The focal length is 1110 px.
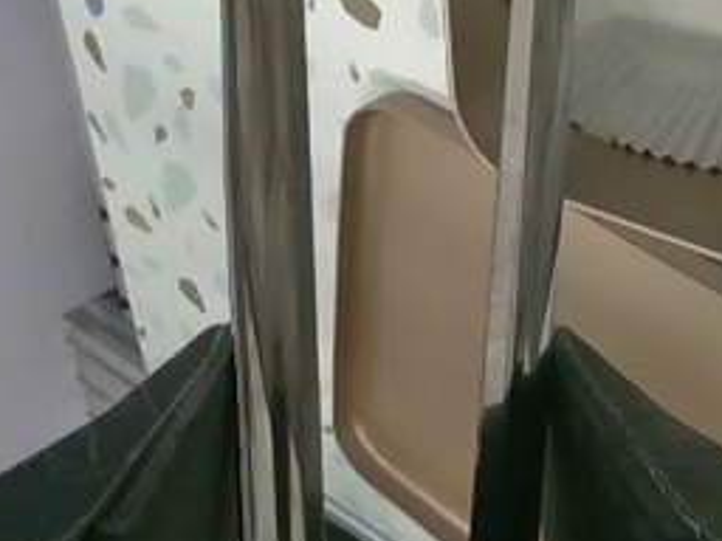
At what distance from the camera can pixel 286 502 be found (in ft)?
0.437

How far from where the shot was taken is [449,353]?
39.4cm

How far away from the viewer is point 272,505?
133mm

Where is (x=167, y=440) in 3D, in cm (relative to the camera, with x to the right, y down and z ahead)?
(-1.7, 1.5, 10.2)

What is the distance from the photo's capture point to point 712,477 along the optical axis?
0.092 metres

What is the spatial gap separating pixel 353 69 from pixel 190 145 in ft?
0.387

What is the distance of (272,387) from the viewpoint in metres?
0.135

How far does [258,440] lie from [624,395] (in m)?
0.045

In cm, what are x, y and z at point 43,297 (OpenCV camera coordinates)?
(-17.2, 1.4, 61.2)

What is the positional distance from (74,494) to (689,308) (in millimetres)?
243

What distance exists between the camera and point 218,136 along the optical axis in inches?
17.08

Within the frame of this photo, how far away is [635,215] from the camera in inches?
9.28

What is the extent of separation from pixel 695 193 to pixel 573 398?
13.3cm

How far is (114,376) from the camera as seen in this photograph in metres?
0.624

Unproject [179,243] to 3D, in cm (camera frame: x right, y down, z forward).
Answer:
(-8.1, -1.2, 50.3)

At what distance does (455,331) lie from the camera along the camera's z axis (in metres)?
0.385
